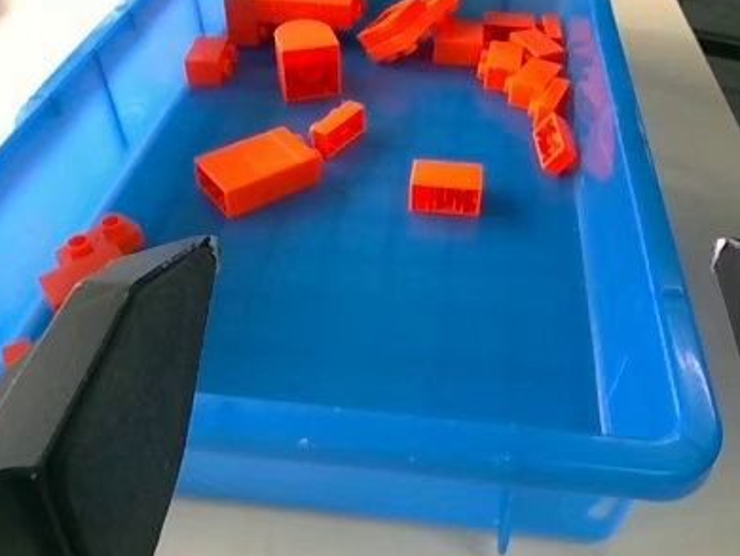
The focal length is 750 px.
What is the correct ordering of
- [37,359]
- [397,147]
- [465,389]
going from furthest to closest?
[397,147] → [465,389] → [37,359]

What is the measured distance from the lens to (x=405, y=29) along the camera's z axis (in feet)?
1.315

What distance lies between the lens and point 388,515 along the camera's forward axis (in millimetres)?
224

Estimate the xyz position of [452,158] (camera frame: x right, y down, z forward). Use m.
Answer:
(0.039, -0.057, 0.349)

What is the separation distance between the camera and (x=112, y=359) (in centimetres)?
7.1

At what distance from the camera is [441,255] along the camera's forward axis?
11.86 inches

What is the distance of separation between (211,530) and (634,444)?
4.88 inches

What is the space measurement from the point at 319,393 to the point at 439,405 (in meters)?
0.040

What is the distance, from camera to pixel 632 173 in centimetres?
24.6

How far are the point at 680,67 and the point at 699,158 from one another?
3.91 inches

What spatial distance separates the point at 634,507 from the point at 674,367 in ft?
0.199

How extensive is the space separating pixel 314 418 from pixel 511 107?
25.1 cm

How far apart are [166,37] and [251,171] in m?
0.116

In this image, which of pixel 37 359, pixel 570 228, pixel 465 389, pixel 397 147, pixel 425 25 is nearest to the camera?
pixel 37 359

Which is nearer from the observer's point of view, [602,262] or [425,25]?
[602,262]

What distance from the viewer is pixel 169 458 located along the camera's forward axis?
86 millimetres

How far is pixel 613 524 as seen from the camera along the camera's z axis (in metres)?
0.208

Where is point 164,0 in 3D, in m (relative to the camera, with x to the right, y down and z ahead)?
(-0.105, -0.142, 0.379)

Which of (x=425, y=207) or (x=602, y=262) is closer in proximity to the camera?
(x=602, y=262)

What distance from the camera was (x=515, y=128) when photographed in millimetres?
367

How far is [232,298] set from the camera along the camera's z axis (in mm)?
286

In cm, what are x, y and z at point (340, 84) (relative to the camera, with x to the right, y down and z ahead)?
(-1.6, -10.5, 40.1)

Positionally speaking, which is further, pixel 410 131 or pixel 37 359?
pixel 410 131
